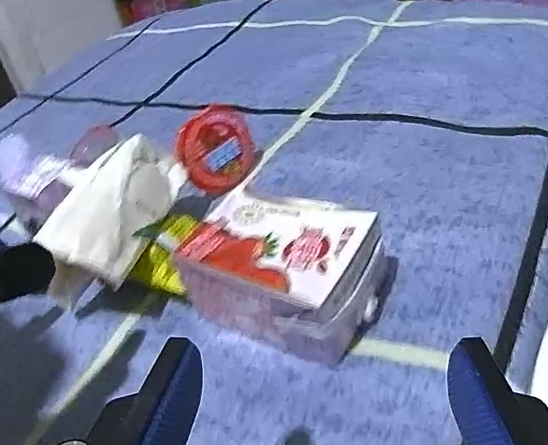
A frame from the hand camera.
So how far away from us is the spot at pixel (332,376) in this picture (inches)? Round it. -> Roughly 7 in
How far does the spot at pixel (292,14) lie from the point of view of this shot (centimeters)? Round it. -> Roughly 51 cm
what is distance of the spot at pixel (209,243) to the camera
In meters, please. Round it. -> Roughly 0.21 m
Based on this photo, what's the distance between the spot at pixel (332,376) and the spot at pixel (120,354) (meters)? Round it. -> Roughly 0.10 m
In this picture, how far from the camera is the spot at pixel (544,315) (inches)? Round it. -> Roughly 7 in
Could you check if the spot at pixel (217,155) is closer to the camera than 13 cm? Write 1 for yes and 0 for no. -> 0
